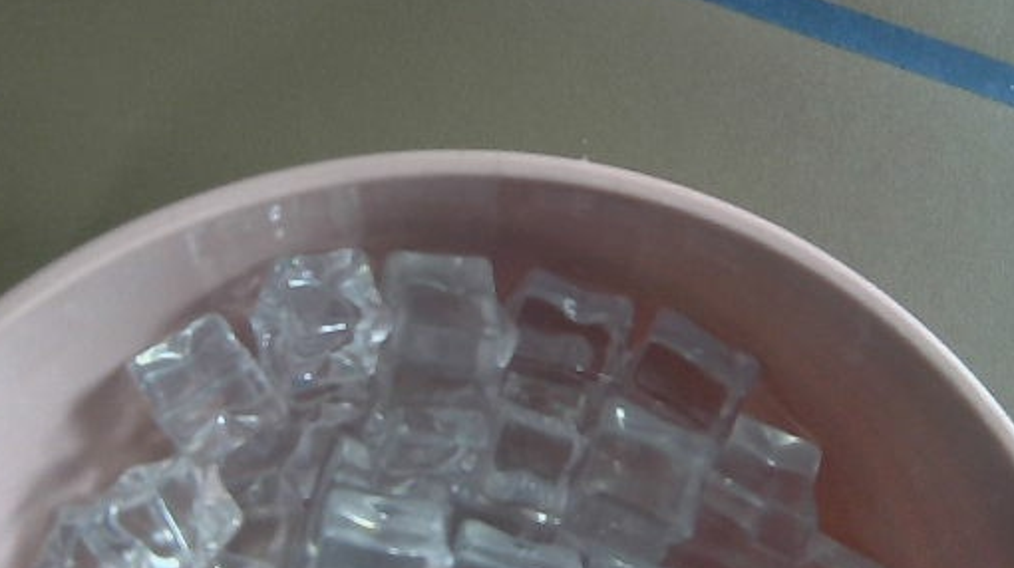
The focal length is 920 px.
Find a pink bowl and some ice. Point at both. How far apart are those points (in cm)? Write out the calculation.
Pink bowl: at (24, 422), depth ≈ 15.2 cm
Ice: at (211, 396), depth ≈ 16.8 cm
Difference across the image ≈ 2.5 cm
Depth difference = 16.8 - 15.2 = 1.6 cm
Total distance = √(difference across the image² + depth difference²) = √(2.5² + 1.6²) = 3.0 cm
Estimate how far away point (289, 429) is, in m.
0.171
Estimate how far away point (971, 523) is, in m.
0.152
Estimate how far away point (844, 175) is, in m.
0.230
